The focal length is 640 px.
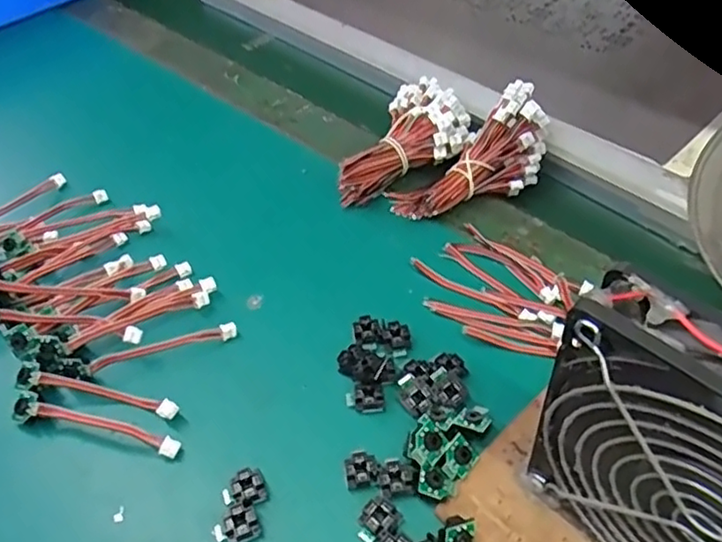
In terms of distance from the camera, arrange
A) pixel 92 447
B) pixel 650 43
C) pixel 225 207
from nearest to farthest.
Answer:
pixel 92 447, pixel 225 207, pixel 650 43

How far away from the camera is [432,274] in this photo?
0.36 meters

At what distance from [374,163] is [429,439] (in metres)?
0.19

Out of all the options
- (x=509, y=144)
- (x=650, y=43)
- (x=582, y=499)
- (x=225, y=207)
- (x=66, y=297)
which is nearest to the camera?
(x=582, y=499)

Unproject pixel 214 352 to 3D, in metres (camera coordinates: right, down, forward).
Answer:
(-0.077, 0.043, 0.335)

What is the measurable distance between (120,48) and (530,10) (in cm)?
37.9

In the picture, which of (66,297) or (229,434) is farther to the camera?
(66,297)

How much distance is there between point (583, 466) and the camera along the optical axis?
8.97 inches

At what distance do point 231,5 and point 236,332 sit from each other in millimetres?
387

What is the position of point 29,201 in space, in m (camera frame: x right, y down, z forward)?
(-0.220, -0.046, 0.423)

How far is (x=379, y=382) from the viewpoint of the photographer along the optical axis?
1.012ft

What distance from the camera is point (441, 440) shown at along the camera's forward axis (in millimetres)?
276

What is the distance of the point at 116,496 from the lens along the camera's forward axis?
0.939ft

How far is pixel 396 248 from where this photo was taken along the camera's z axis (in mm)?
378

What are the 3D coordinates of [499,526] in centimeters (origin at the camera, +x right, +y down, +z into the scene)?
(5.7, 10.6, 26.4)

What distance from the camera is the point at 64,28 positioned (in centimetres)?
63.3

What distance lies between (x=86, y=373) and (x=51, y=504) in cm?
6.3

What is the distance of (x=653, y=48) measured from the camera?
1.667 feet

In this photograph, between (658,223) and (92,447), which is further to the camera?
(658,223)

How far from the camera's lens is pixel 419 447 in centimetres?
27.1

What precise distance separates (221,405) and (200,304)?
63 mm

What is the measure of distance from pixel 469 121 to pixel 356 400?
20.2 centimetres

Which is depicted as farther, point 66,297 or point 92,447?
point 66,297
